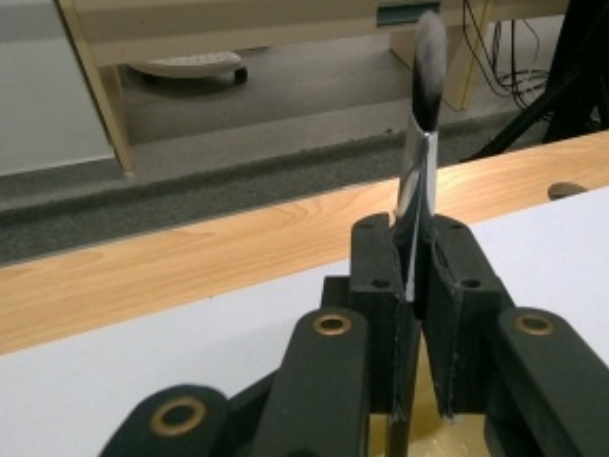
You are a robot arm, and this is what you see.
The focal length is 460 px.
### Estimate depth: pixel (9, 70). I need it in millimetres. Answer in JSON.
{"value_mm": 1139}

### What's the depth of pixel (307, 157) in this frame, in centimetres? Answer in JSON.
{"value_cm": 146.0}

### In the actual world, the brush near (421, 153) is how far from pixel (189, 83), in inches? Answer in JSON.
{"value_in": 73.4}

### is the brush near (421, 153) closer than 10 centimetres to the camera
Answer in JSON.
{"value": true}

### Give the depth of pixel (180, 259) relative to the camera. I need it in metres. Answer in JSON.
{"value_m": 0.377}

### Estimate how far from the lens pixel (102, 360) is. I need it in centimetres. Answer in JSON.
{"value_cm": 29.4}

